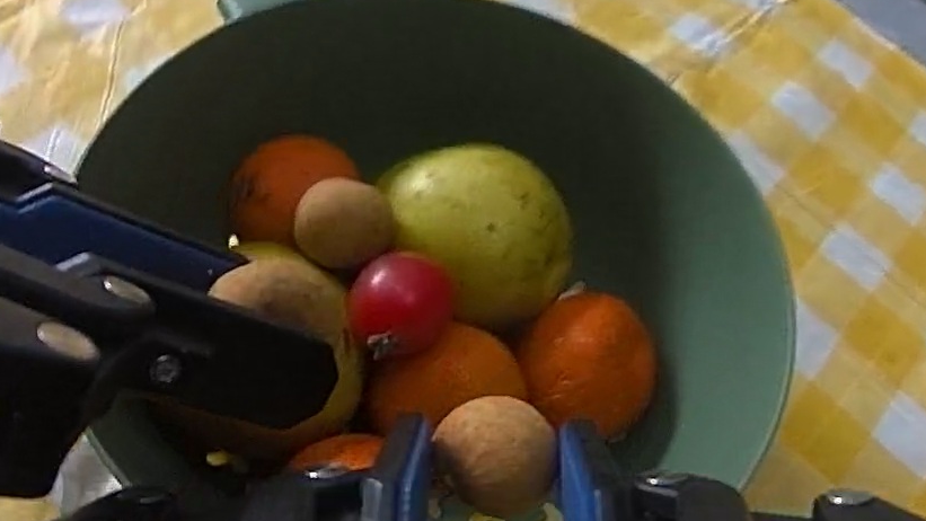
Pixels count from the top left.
Vertical direction of the green bowl at (x=394, y=77) from the small red fruit at (x=399, y=306) in the frame: up
The answer for where the yellow-green fruit at (x=475, y=209) is vertically in the image relative to the small red fruit at (x=399, y=306) is up.
